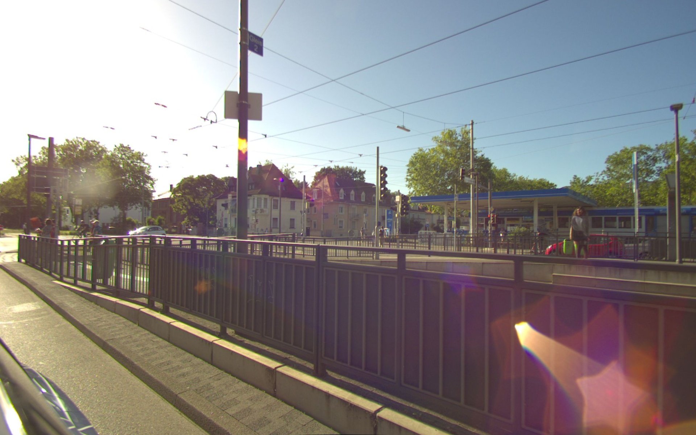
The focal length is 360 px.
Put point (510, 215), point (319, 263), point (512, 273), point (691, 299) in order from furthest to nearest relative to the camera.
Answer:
1. point (510, 215)
2. point (319, 263)
3. point (512, 273)
4. point (691, 299)

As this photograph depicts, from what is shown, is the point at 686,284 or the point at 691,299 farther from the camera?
the point at 686,284

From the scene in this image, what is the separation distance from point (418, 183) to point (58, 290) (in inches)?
2004

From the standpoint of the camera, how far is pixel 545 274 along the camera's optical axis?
33.7 feet

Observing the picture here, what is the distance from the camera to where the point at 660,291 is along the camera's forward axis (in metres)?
8.55

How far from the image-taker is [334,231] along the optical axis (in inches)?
3030

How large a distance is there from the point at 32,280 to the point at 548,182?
87175mm

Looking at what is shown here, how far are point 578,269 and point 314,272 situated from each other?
299 inches

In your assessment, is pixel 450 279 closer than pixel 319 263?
Yes

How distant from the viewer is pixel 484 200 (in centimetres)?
3844

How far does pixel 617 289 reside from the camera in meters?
8.90

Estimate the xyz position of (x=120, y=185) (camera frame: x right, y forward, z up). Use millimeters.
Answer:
(-44657, 72637, 5990)

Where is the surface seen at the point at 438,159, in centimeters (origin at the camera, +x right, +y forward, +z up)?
(1554, 5896, 904)

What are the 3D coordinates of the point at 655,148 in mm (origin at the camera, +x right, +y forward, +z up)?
(58184, 67196, 12236)

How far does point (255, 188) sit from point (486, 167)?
39.2 meters

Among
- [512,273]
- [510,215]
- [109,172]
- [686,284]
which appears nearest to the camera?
[686,284]

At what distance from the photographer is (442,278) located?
1069 cm

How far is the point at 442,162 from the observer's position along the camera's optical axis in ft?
182

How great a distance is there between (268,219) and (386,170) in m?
52.1

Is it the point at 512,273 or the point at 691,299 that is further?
the point at 512,273

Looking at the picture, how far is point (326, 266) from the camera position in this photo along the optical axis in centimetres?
1390

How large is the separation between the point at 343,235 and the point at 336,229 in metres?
2.52

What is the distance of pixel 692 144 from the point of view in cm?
6070
